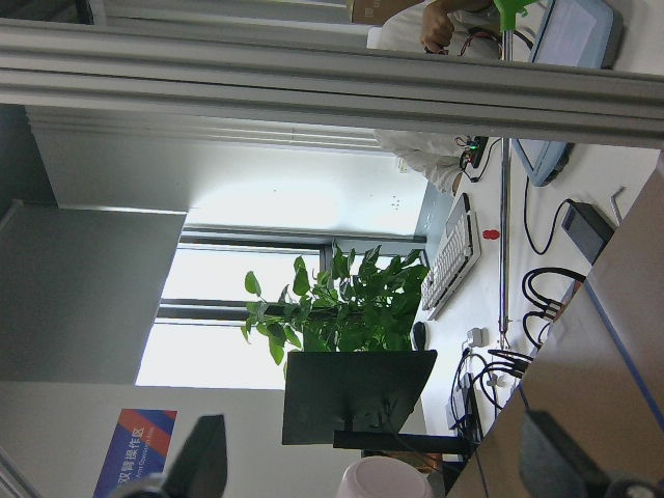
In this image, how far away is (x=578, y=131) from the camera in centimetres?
43.7

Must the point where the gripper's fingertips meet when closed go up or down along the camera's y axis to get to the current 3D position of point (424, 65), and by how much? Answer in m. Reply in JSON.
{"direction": "up", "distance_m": 0.209}

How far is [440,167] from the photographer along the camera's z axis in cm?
164.2

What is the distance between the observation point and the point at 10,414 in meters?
2.518

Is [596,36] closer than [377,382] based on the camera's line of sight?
Yes

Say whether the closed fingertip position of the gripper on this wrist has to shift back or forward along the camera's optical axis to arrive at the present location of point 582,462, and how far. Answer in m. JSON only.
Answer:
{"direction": "back", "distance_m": 0.046}

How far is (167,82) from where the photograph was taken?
1.296 ft

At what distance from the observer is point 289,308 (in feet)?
10.315

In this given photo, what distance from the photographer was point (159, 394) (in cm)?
270.3

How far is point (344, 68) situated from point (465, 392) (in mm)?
956

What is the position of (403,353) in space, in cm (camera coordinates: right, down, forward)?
(14.4, 21.8, 100.8)

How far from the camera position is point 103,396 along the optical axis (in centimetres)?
265.8

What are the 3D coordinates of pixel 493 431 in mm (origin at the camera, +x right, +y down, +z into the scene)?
(285, 326, 864)

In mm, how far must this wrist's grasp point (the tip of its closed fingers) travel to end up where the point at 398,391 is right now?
998

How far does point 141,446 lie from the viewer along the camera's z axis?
2464 mm

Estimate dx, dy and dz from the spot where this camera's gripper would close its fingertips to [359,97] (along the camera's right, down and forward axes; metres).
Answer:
(0.010, -0.186, 0.249)

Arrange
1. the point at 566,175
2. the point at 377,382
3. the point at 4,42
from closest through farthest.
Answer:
the point at 4,42 → the point at 566,175 → the point at 377,382

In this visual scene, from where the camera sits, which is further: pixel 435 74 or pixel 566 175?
pixel 566 175

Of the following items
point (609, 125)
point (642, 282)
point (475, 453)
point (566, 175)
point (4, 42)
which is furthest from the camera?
point (475, 453)

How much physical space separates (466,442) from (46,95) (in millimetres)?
1083

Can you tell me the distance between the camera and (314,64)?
39.2cm

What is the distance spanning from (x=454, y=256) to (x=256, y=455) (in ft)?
5.833

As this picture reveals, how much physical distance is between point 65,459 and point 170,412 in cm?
52.6

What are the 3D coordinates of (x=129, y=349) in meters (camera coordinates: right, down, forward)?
(-1.274, 0.623, 2.999)

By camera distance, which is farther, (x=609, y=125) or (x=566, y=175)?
(x=566, y=175)

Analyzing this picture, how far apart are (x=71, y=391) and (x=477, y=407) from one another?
2.397 meters

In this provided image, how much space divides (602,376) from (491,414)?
0.512 metres
